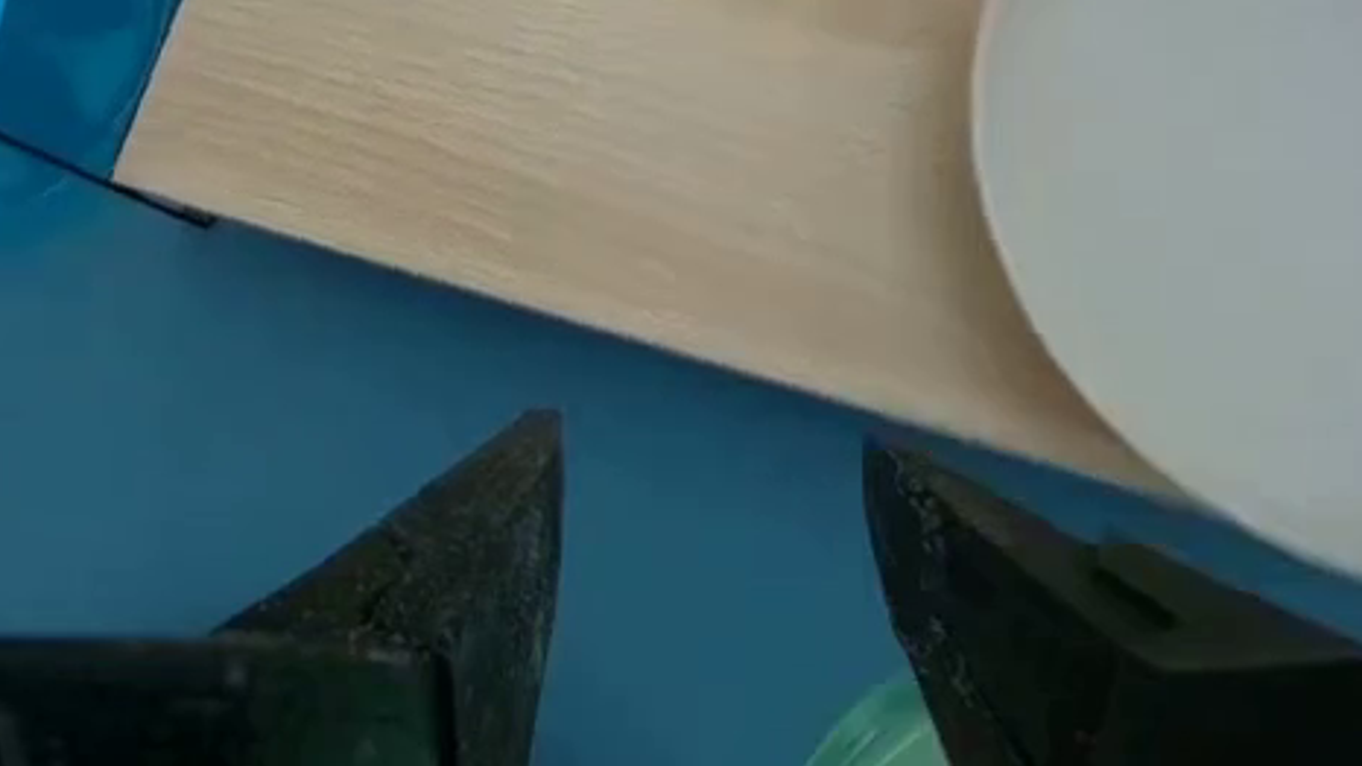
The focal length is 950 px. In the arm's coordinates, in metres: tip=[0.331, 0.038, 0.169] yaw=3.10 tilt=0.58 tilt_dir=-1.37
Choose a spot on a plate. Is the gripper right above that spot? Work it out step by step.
Plate: at (1258, 54)
Going straight down, the gripper lands at: (736, 462)
Error right in the picture ≈ 0.137 m
Error up in the picture ≈ 0.103 m
Picture right, in the arm's axes = (cos(yaw), sin(yaw)) = (cos(3.10), sin(3.10)) = (-0.999, 0.042)
Picture up, in the arm's axes = (-sin(yaw), cos(yaw)) = (-0.042, -0.999)
Move = error right × picture right + error up × picture up = 0.137 × (-0.999, 0.042) + 0.103 × (-0.042, -0.999) = (-0.141, -0.097) m
Goal = tip + move = (0.331, 0.038) + (-0.141, -0.097) = (0.190, -0.059) m
Length of the move = √((-0.141)² + (-0.097)²) = 0.171 m
Lined up (within 0.02 m)? 0.171 ≥ 0.02, so no
